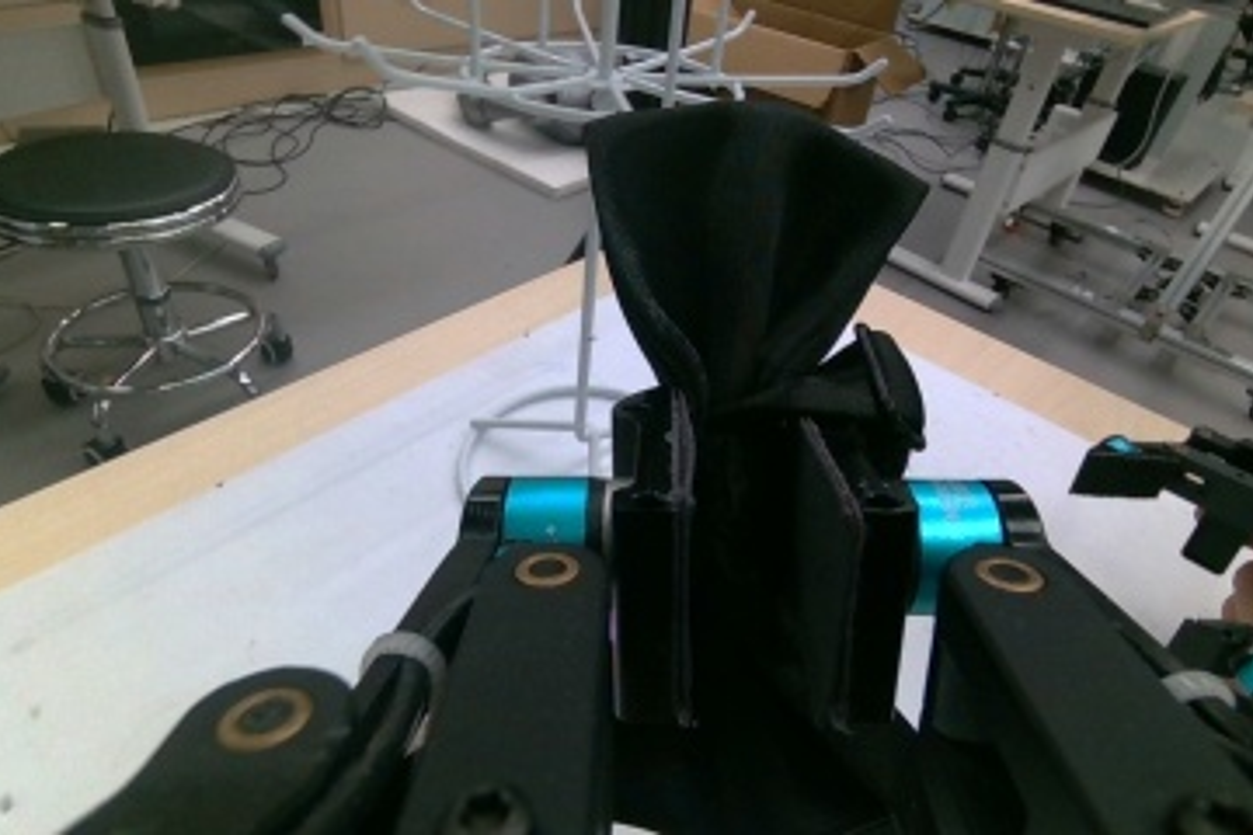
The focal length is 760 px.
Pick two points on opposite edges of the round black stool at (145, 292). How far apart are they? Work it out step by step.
Physical size ≈ 39.8 cm
Edges: (84, 135), (182, 385)
Apparent size = √((182 − 84)² + (385 − 135)²) = 269 px
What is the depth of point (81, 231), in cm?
94.8
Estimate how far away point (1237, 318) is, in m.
2.11
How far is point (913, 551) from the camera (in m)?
0.08
